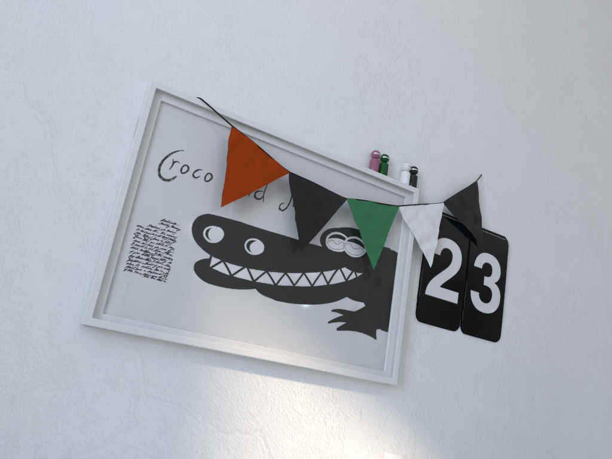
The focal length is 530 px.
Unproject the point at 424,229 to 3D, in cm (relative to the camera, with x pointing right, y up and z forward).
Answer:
(30, 1, 135)

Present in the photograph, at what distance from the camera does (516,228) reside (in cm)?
157

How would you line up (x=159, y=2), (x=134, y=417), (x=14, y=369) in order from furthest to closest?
(x=159, y=2) → (x=134, y=417) → (x=14, y=369)

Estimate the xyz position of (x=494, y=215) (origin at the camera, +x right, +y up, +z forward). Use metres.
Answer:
(0.55, 0.05, 1.53)

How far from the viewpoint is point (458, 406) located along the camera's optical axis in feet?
4.42

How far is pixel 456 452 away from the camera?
1.32 m

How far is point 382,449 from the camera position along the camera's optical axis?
3.99ft

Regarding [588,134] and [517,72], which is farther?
[588,134]

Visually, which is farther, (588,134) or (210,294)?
(588,134)

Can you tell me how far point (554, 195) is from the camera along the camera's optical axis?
169cm

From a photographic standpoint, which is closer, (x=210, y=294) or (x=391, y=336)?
(x=210, y=294)

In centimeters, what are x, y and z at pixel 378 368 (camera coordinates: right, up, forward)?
(17, -31, 122)

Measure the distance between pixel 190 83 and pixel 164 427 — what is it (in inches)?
27.4

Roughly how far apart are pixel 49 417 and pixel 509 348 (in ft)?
3.78

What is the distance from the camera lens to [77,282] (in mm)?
956

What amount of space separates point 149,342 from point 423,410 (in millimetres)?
689

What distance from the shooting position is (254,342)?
1079 millimetres

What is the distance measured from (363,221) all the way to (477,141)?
20.9 inches

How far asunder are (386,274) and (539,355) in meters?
0.60

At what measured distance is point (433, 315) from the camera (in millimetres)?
1349

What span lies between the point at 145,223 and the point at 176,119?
0.74 ft

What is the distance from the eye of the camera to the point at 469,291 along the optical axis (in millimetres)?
1421

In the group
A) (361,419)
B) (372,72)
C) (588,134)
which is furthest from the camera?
(588,134)
